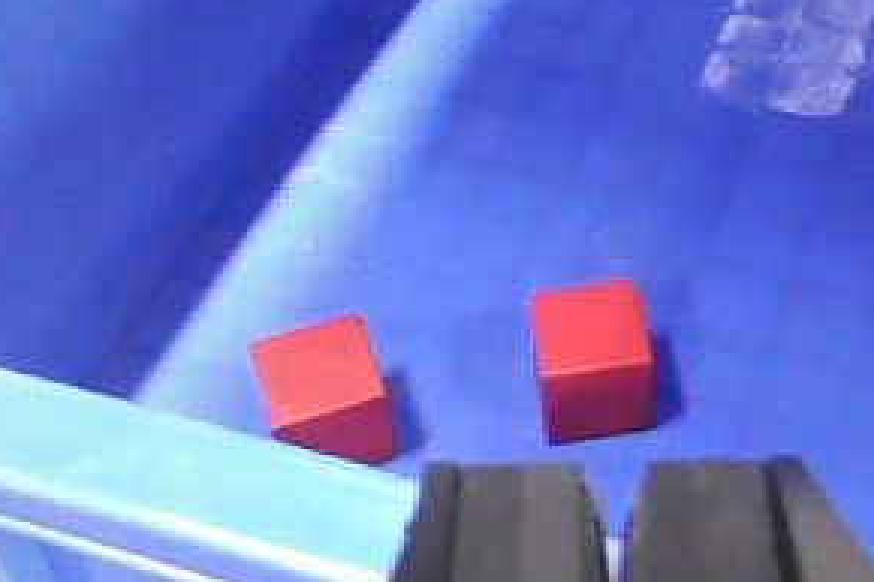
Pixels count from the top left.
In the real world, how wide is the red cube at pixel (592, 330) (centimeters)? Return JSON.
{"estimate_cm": 3.5}

